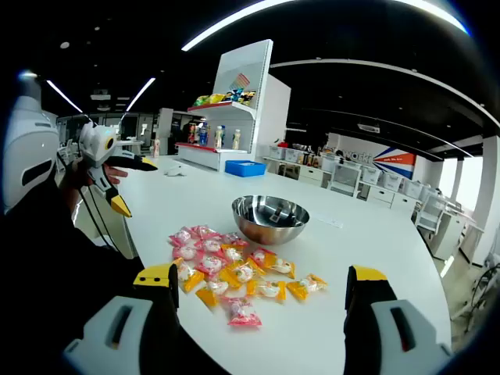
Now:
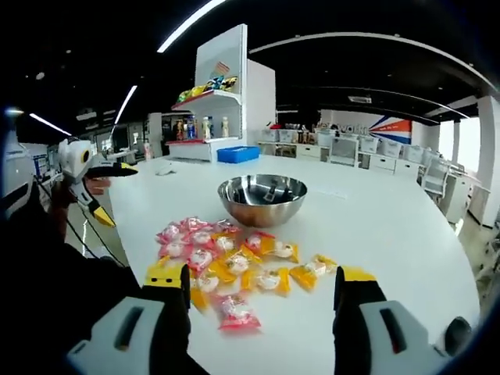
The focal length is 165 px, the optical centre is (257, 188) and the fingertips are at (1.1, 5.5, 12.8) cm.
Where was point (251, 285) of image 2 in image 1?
[255, 292]
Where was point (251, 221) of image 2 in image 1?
[258, 238]
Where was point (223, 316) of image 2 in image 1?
[232, 315]
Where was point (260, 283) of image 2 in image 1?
[263, 291]
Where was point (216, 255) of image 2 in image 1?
[225, 263]
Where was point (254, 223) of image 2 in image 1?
[260, 240]
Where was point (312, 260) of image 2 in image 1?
[306, 278]
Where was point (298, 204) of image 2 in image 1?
[299, 229]
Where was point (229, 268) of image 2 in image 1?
[237, 276]
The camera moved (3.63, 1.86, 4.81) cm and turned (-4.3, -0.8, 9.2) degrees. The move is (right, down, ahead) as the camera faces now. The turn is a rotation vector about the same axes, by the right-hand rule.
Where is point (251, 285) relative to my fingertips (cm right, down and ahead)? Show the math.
Same point in image 1: (255, 292)
Lens distortion: too large to triangulate
Depth by eye: about 20.6 cm
Right of the camera: about -0.9 cm
Down from the camera: about 14.0 cm
From the fingertips = (right, down, depth) - fingertips = (-0.9, 14.0, 20.6) - (1.1, 5.5, 12.8) = (-2.0, 8.5, 7.8) cm
Between the fingers? no
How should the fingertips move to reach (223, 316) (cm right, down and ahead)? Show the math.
Same point in image 1: (232, 315)
Lens distortion: too large to triangulate
Depth by eye: about 16.0 cm
Right of the camera: about -4.3 cm
Down from the camera: about 16.5 cm
From the fingertips = (right, down, depth) - fingertips = (-4.3, 16.5, 16.0) - (1.1, 5.5, 12.8) = (-5.4, 11.0, 3.2) cm
Between the fingers? no
